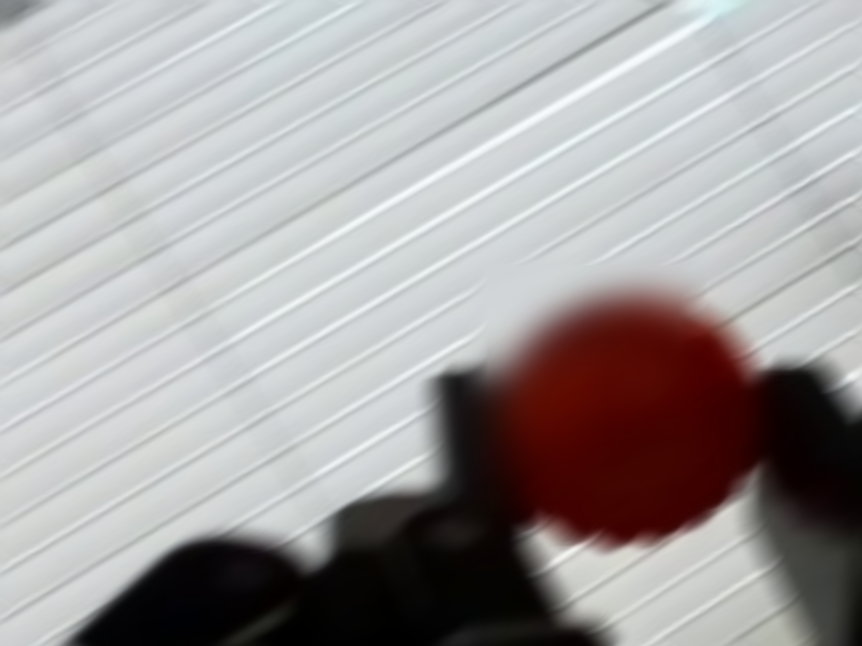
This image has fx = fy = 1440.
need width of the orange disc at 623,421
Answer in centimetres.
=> 2.8 centimetres
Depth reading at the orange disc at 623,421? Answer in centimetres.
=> 15.3 centimetres
